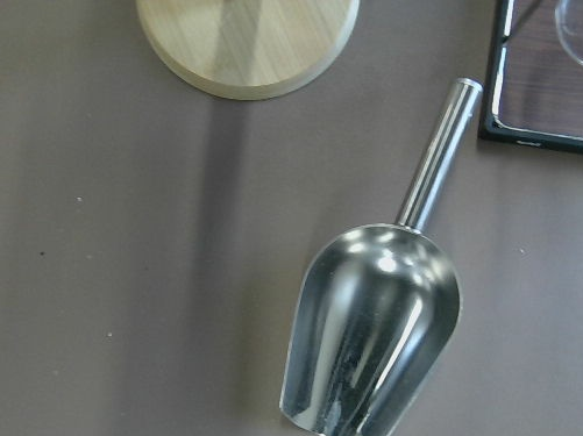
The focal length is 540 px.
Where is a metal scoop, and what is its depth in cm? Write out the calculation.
Location: (379, 302)
Endpoints: (345, 233), (458, 289)
Size in the image = √((458 - 345)² + (289 - 233)²) = 126 px
Real size ≈ 7.6 cm
Depth = focal length · real size / size in the image = 540 · 7.6 / 126 = 32.6 cm
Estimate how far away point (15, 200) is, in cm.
35.8
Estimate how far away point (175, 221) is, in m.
0.361
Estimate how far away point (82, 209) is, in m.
0.359
